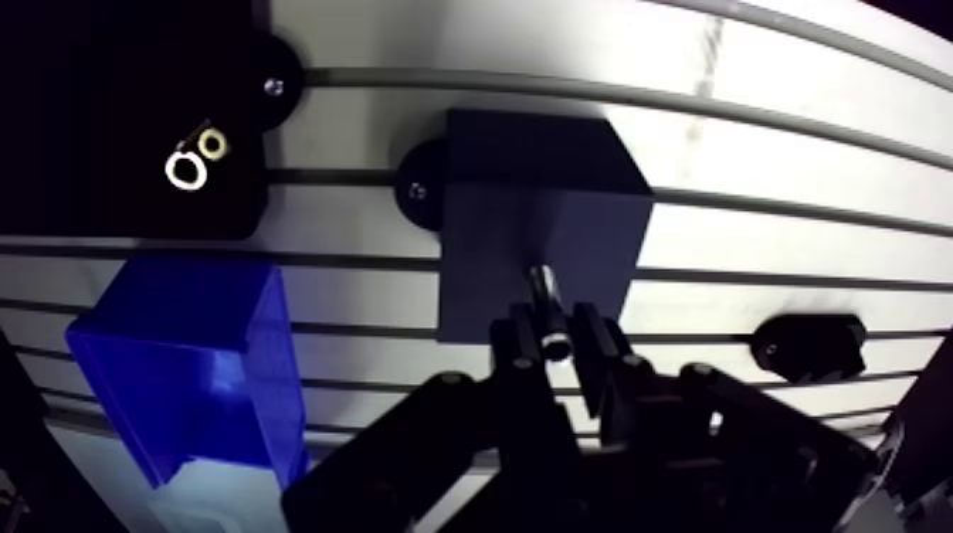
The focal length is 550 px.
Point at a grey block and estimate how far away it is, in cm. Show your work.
Position in the image: (539, 199)
Edge pixels: (443, 224), (644, 235)
Span in pixels = √((644 - 443)² + (235 - 224)²) = 201 px
Actual span ≈ 7.2 cm
Distance = focal length × actual span / span in pixels = 550 × 7.2 / 201 = 19.7 cm
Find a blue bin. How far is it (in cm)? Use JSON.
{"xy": [213, 384], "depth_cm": 35.5}
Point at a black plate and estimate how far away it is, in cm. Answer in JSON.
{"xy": [98, 87], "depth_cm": 21.1}
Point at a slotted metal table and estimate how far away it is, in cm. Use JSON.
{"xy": [794, 155], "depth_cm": 24.2}
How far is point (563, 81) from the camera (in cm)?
23.3
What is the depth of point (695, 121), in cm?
23.4
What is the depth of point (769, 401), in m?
0.114
